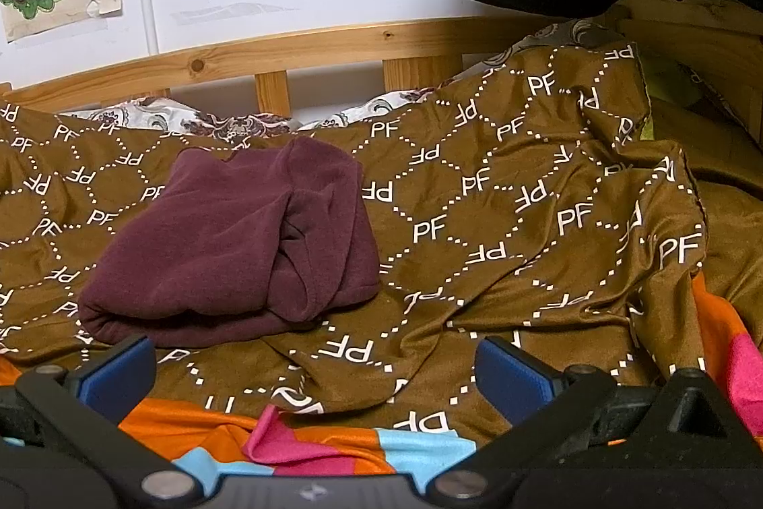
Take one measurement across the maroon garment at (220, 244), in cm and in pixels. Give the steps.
Actual size ≈ 21.6 cm
Endpoints: (97, 263), (369, 222)
Size in pixels = sqrt((369 - 97)^2 + (263 - 222)^2) = 275 px
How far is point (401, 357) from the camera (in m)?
0.290
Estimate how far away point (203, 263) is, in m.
0.343
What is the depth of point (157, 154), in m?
0.612
